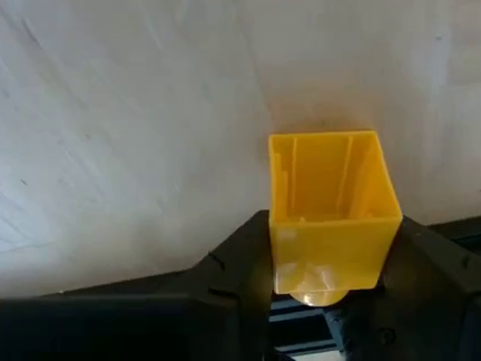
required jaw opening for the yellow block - 3.2 centimetres
